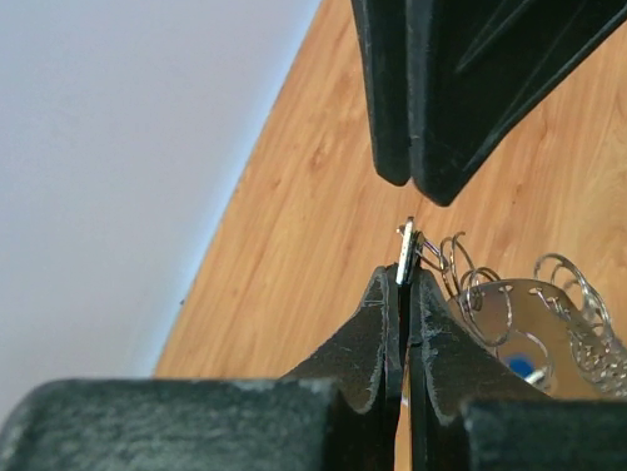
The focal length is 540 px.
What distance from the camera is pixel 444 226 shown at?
49.9 centimetres

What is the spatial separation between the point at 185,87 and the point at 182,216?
175mm

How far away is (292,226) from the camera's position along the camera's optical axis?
0.66 m

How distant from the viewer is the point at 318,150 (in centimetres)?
69.4

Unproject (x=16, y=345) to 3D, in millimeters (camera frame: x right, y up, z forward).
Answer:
(-319, -119, 658)

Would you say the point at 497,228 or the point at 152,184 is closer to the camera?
the point at 497,228

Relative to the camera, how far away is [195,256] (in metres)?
0.79

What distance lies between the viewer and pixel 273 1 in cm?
84.7

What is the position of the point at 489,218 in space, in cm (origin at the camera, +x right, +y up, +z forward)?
(15.8, 1.5, 46.7)

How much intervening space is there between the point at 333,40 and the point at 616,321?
594 mm

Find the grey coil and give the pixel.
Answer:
[586,331]

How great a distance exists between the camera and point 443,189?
151 mm

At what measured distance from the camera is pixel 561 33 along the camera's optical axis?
0.14 meters

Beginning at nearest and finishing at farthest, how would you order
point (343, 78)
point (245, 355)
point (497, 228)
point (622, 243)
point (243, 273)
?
point (622, 243)
point (497, 228)
point (245, 355)
point (243, 273)
point (343, 78)

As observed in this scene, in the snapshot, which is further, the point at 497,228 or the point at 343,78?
the point at 343,78

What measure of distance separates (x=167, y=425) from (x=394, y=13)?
14.5 centimetres

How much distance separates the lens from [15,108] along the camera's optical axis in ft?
2.12

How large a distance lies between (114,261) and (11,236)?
11.2 cm
